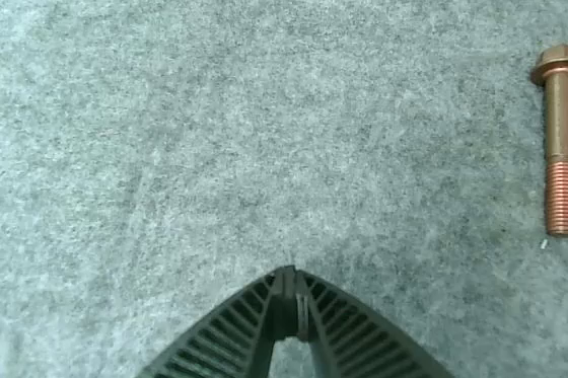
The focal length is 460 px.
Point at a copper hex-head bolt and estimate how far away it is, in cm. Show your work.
Position in the image: (562, 67)
Endpoints: (545, 226), (562, 45)
Apparent span = sqrt((562 - 545)**2 + (226 - 45)**2) = 182 px
Real span ~ 7.2 cm
Depth = focal length * real span / apparent span = 460 * 7.2 / 182 = 18.2 cm
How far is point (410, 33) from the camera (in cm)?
19.7
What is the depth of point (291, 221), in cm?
16.8
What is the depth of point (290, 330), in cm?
11.8
